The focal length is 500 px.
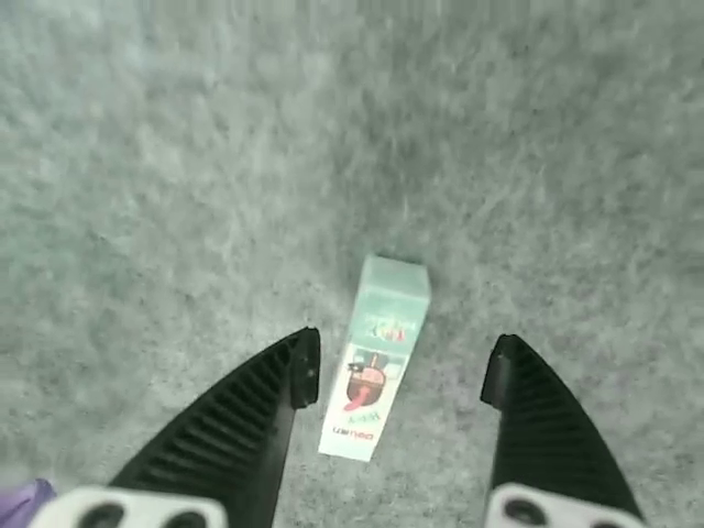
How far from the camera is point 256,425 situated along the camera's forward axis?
98 millimetres

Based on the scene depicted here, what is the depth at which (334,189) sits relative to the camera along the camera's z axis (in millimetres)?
122

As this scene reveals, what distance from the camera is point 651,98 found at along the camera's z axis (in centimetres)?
10.8

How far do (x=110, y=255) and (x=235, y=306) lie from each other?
3.6 cm

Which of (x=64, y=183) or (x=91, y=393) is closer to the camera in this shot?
(x=64, y=183)

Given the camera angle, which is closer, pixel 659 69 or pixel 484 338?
pixel 659 69

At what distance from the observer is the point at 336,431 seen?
0.15 m

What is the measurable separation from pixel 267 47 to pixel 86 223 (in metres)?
0.07

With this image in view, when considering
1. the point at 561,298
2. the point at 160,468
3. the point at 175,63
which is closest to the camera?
the point at 160,468

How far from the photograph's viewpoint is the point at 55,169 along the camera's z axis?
0.402 feet

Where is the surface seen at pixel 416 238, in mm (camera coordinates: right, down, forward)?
(18, -5, 128)

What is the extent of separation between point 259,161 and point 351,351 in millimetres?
53

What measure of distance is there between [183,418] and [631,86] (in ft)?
0.38

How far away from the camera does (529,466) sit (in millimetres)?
84

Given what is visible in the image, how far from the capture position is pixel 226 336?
0.486ft

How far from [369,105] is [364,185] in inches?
0.75

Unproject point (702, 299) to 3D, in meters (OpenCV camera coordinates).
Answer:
(0.096, 0.011, 0.135)

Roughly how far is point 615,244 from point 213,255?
104 mm

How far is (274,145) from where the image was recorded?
4.59 inches

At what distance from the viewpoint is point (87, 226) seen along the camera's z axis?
130 millimetres

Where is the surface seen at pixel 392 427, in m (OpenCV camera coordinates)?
(0.015, 0.056, 0.167)

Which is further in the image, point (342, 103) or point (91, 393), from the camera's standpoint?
point (91, 393)

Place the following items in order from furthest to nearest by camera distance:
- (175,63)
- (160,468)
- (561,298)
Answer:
(561,298), (175,63), (160,468)
